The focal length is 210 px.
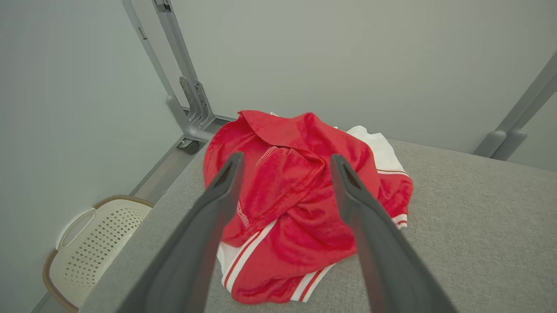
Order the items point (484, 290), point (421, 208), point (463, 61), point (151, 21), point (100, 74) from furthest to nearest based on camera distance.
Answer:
point (151, 21), point (100, 74), point (463, 61), point (421, 208), point (484, 290)

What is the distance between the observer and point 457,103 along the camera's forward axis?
0.511m

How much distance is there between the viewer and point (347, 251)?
0.656 feet

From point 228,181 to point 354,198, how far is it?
4.8 cm

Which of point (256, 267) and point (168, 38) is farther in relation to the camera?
point (168, 38)

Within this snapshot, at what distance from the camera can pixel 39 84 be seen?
1.327 ft

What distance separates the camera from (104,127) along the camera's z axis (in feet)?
1.787

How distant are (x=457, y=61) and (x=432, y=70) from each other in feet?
0.158

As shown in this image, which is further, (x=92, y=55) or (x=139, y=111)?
(x=139, y=111)

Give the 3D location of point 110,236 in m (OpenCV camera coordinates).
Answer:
(-0.458, 0.244, 0.570)

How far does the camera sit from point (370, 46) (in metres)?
0.492

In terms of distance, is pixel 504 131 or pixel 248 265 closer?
pixel 248 265

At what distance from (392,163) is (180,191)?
0.983ft

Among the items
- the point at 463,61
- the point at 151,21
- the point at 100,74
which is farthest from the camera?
the point at 151,21

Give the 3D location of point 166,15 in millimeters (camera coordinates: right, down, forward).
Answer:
(-316, -384, 602)

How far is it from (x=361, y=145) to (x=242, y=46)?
0.494 metres

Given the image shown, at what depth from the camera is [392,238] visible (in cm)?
6.0

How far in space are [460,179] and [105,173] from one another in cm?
77.4

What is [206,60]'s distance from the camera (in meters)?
0.681

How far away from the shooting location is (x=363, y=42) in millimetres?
492

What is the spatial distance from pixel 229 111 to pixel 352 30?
49.8 cm

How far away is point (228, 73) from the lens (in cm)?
68.9

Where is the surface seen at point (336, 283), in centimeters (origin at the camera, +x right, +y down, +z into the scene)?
(5.8, 13.1, 20.3)
